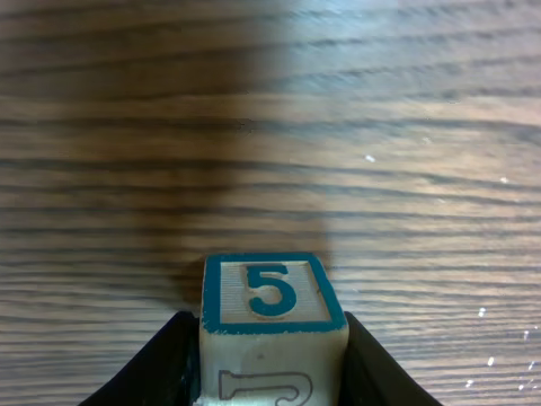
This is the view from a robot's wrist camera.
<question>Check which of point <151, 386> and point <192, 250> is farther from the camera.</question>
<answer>Point <192, 250></answer>
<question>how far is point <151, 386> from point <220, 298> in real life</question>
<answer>2.5 centimeters</answer>
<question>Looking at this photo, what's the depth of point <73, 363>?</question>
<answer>10.5 centimeters</answer>
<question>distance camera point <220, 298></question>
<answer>8.1 centimeters</answer>
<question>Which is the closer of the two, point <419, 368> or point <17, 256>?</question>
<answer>Point <17, 256></answer>
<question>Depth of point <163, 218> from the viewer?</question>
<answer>9.1 centimeters</answer>
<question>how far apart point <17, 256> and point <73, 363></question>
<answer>3.8 centimeters</answer>
